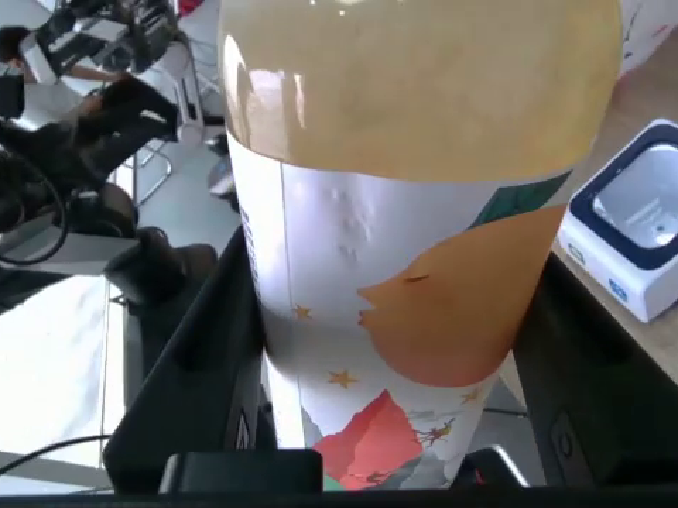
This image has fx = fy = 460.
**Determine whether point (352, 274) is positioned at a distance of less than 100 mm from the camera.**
Yes.

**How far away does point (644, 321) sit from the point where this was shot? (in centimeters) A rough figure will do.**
About 32 cm.

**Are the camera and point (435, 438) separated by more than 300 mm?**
No.

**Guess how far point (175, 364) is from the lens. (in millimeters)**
About 78 mm.

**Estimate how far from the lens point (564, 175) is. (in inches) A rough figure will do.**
About 3 in.

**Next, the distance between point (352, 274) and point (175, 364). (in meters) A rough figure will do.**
About 0.03 m.

